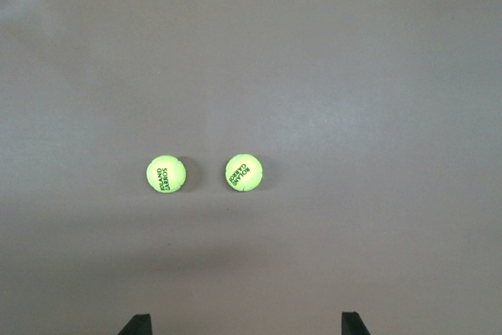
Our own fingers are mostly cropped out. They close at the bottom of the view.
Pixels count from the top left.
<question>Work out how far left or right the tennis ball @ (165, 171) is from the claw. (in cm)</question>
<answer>16.6 cm left, roughly.</answer>
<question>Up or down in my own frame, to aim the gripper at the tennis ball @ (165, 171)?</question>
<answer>Move the gripper up.</answer>
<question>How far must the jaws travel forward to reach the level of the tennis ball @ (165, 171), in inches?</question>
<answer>16.2 in from the fingertips.</answer>
